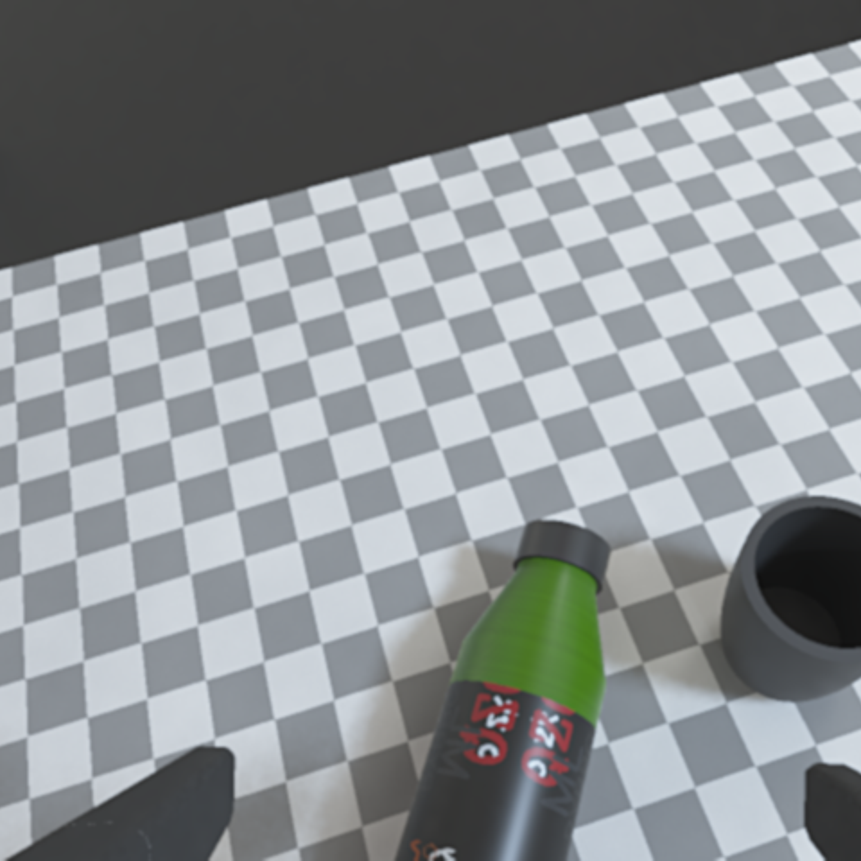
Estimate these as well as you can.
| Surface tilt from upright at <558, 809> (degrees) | 38 |
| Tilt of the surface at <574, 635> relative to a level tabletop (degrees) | 38 |
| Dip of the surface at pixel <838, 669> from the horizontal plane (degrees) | 90 |
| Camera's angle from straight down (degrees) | 32 |
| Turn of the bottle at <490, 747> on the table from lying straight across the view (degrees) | 72 |
